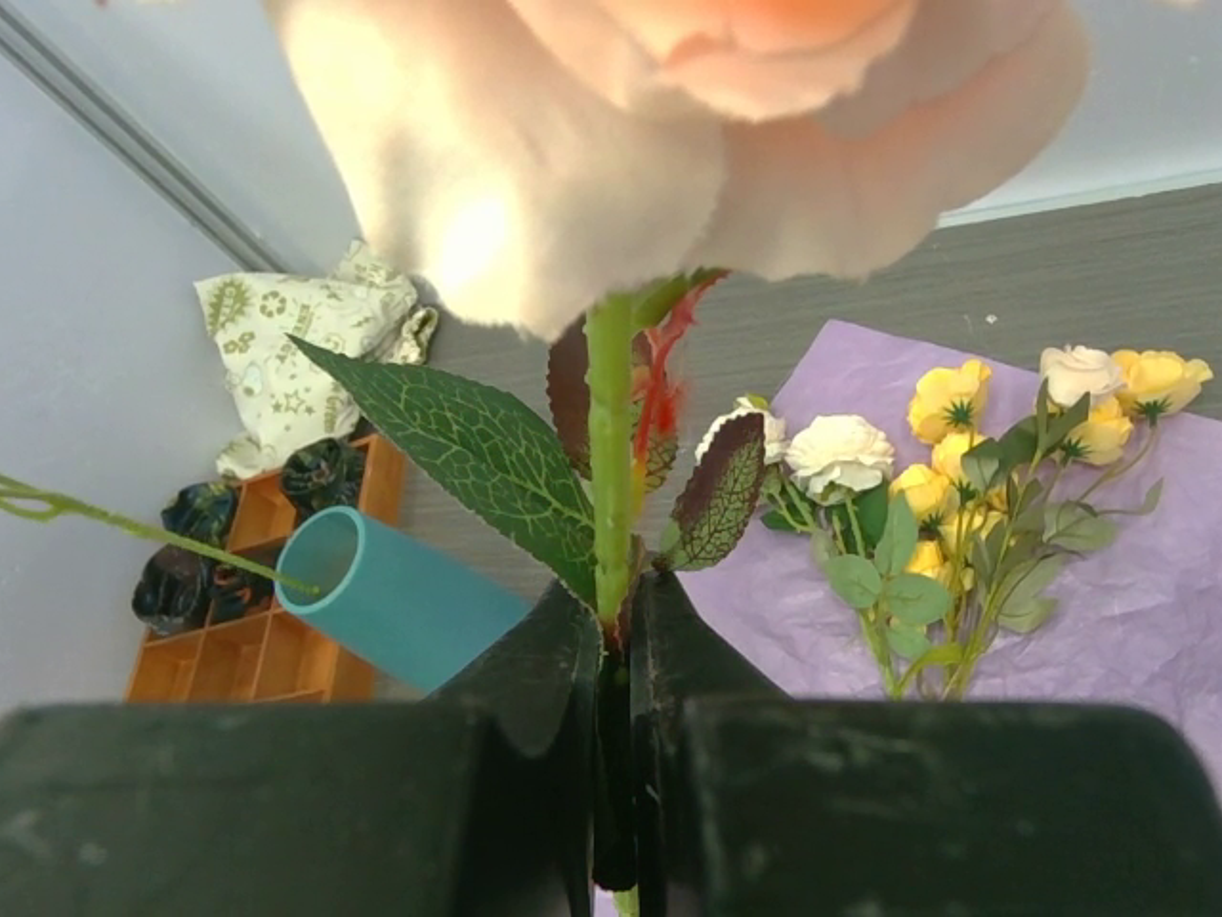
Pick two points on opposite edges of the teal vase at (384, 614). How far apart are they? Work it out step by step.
True span ≈ 7.8 cm
Edge pixels: (361, 656), (425, 545)
Apparent span = √((425 - 361)² + (656 - 545)²) = 128 px
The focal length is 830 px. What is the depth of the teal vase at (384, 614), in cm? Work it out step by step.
Depth = focal length × true span / apparent span = 830 × 7.8 / 128 = 50.6 cm
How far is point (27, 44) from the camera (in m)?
0.747
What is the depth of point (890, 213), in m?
0.069
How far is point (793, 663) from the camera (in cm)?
55.6
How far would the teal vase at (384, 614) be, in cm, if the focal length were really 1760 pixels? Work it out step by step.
Depth = focal length × true span / apparent span = 1760 × 7.8 / 128 = 107.2 cm
